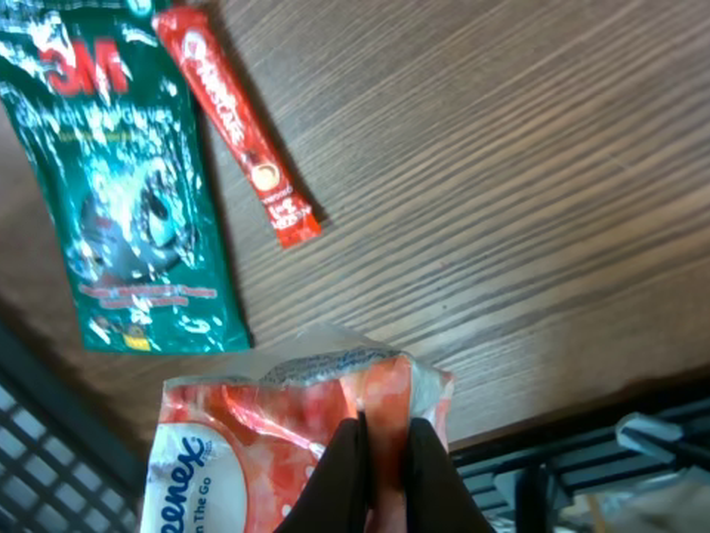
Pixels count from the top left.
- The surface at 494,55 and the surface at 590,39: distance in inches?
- ~1.9 inches
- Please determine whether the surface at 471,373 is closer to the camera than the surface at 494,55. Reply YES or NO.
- NO
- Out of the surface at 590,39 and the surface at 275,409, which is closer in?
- The surface at 275,409
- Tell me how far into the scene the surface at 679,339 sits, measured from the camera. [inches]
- ~11.6 inches
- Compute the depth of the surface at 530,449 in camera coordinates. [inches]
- ~13.6 inches
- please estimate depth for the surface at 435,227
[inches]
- ~12.0 inches
